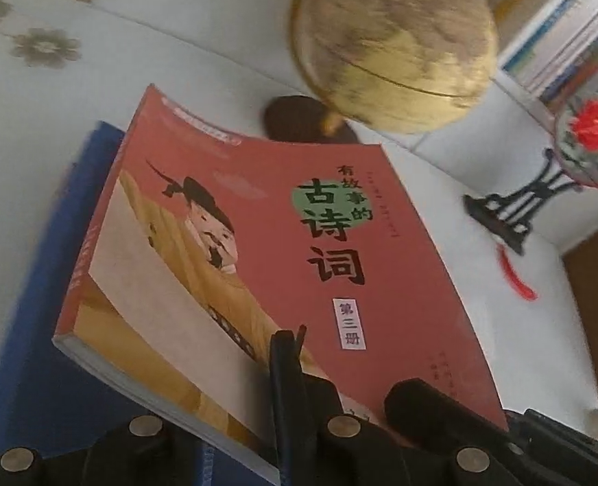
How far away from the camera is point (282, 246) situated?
0.578 feet

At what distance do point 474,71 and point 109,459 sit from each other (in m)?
0.364

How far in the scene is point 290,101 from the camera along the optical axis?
0.471 meters

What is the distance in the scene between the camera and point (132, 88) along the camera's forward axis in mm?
373

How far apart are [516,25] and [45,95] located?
56.4cm

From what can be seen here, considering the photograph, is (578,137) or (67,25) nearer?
(67,25)

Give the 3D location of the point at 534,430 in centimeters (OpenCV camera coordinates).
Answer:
(9.9, 7.6, 14.1)

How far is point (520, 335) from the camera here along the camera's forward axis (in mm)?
531

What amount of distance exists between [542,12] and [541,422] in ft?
1.677

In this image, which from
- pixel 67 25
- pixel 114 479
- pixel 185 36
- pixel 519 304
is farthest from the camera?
pixel 519 304

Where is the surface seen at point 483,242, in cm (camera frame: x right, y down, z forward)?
(28.5, 0.0, 60.5)

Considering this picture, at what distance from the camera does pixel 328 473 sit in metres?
0.072

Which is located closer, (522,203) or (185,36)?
(185,36)

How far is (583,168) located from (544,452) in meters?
0.561

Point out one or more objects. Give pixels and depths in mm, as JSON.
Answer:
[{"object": "red paperback", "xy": [282, 252], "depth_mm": 173}, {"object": "yellow globe", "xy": [392, 40], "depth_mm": 298}, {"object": "black stand", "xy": [513, 210], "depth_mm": 629}]

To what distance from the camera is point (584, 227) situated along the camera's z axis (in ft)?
2.545

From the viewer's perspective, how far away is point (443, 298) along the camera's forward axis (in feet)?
0.589

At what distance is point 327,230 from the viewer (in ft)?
0.631
